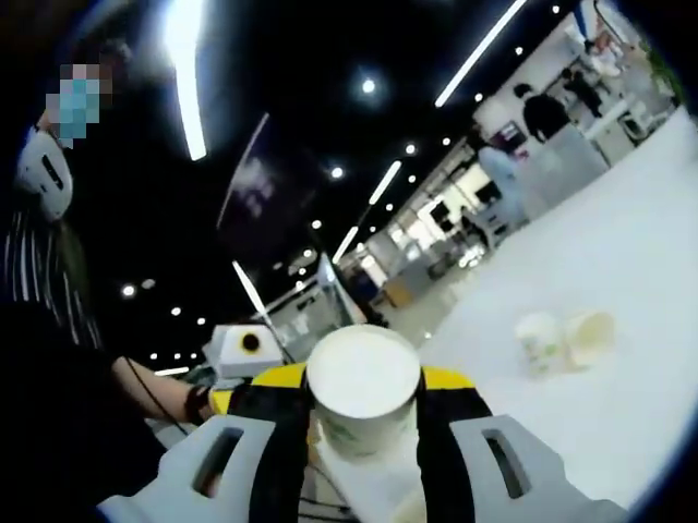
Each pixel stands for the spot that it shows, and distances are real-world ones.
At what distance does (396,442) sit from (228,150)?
266.8cm

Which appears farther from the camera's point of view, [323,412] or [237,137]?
[237,137]

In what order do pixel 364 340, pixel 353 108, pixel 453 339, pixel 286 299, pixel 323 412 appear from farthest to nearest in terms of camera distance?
pixel 286 299 → pixel 353 108 → pixel 453 339 → pixel 364 340 → pixel 323 412

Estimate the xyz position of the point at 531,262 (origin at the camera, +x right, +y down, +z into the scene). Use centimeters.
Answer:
(51.5, -0.9, 56.0)

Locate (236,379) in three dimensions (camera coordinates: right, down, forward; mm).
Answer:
(-141, 130, 212)

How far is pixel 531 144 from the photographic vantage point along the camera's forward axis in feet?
6.535

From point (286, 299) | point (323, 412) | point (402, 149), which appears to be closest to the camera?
point (323, 412)

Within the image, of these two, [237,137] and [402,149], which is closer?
[237,137]

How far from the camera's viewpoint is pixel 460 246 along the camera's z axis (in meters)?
4.768

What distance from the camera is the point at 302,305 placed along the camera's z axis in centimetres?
558.4

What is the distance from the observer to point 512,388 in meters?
0.246

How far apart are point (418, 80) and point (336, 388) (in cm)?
379.7

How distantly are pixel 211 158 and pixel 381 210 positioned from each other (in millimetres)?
4104

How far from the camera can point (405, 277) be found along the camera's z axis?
16.915 ft

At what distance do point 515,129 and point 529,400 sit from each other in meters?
3.102

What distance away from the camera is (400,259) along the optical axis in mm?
5263

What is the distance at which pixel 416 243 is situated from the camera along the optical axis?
515.8cm

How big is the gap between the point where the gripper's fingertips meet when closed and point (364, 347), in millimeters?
31

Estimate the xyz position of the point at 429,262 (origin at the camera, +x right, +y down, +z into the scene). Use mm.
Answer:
(1543, -69, 5074)

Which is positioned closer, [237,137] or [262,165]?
[262,165]

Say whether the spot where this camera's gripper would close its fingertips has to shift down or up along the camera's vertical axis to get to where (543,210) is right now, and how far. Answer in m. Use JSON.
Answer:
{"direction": "up", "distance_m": 0.308}

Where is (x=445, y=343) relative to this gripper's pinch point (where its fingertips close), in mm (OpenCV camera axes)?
(214, 154, 434)

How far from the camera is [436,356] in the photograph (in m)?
0.532

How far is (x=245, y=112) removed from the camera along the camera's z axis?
169.7 centimetres

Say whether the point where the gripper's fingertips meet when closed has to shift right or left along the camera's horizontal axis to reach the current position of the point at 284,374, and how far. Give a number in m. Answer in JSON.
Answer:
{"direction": "left", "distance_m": 0.047}

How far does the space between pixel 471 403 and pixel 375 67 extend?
3.166 m

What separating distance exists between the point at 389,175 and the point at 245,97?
3.470 meters
